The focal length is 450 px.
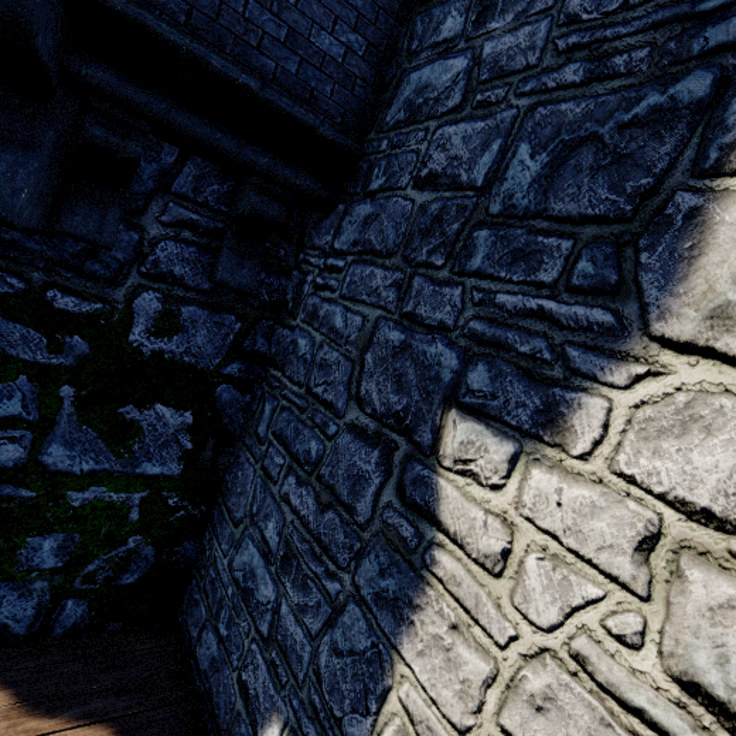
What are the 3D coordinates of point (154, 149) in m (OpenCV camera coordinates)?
(-1.48, -1.53, 3.21)

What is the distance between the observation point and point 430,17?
3.07 metres

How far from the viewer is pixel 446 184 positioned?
8.45ft

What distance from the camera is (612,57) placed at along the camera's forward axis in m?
1.88

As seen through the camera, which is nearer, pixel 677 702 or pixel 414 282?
pixel 677 702

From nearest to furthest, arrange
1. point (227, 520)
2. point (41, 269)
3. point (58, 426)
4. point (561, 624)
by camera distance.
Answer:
point (561, 624), point (41, 269), point (58, 426), point (227, 520)

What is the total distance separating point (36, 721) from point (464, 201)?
4.38m

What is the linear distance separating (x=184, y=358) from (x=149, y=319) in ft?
1.36

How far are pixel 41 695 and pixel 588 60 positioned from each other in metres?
5.16

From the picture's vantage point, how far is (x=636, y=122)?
68.4 inches

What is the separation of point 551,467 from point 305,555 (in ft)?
6.03

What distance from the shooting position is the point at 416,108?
298 cm

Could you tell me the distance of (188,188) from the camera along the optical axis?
3.39 meters

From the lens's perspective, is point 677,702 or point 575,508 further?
point 575,508

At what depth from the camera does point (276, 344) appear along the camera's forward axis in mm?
3947

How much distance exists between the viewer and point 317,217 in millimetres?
3826

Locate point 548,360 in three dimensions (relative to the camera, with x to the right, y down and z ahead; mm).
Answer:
(740, -33, 1830)

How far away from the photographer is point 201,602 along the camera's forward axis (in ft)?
13.4

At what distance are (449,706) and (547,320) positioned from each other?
1654mm

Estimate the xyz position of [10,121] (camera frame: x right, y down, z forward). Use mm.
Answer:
(-1987, -1377, 2583)

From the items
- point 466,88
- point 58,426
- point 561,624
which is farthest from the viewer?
point 58,426

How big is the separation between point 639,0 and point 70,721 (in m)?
5.28

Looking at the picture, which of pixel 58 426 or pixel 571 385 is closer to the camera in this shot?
pixel 571 385
